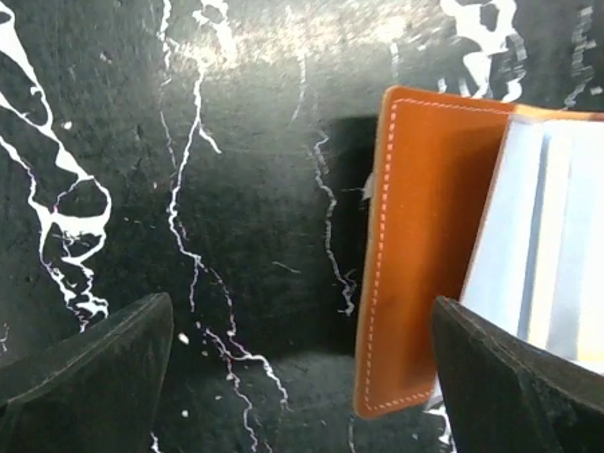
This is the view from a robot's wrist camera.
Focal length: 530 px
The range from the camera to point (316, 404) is 20.5cm.
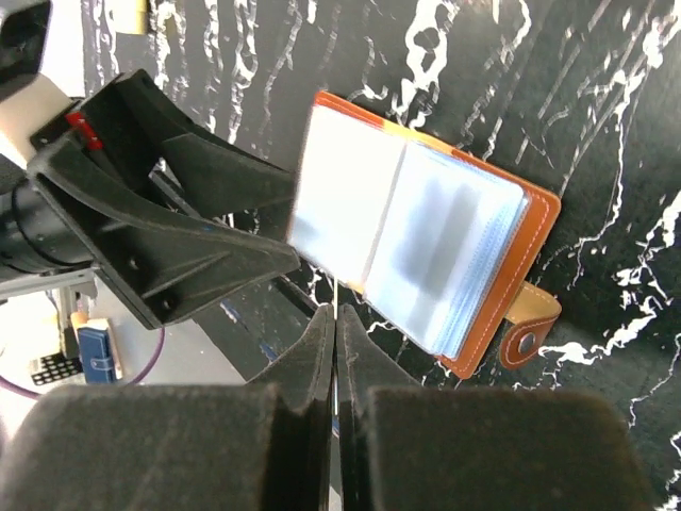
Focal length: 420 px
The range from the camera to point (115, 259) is 19.3cm.
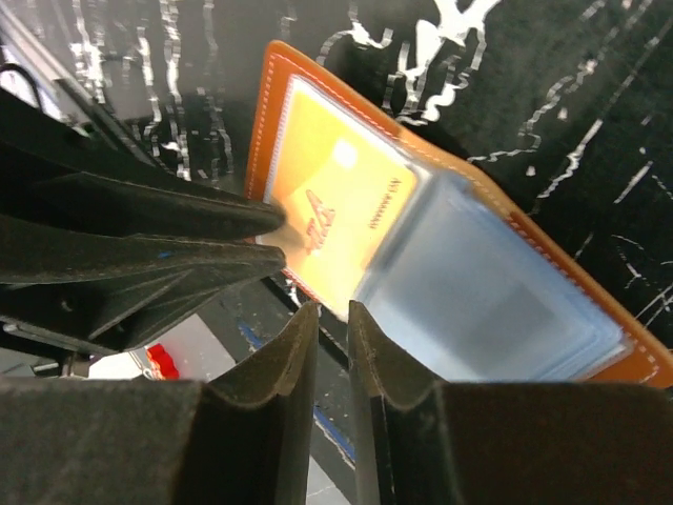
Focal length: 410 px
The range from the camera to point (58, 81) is 40.4cm.
